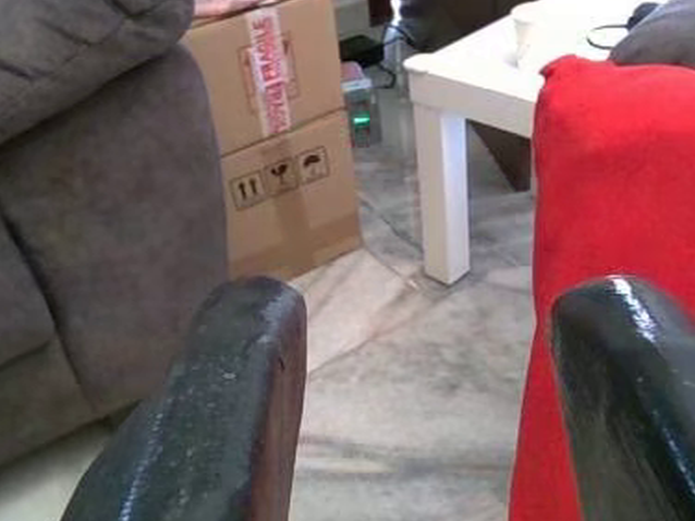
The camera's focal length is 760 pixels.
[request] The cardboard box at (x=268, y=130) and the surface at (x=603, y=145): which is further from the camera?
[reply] The cardboard box at (x=268, y=130), by depth.
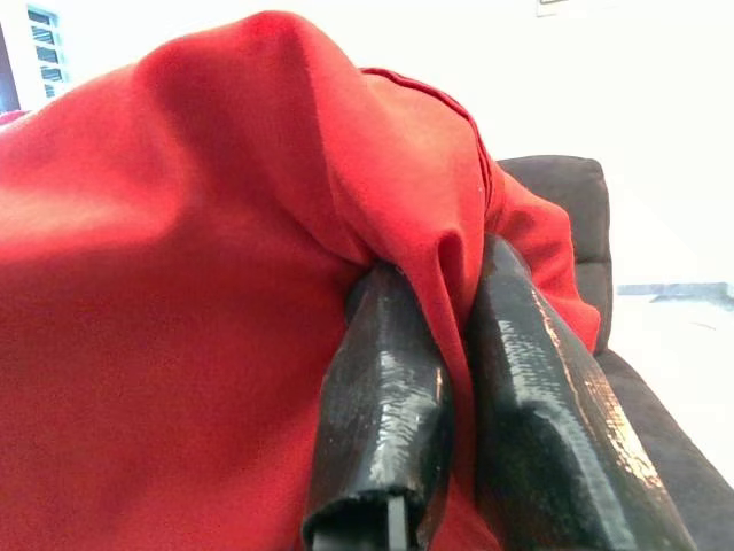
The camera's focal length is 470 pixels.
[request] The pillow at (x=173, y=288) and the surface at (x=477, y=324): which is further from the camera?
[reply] The pillow at (x=173, y=288), by depth.
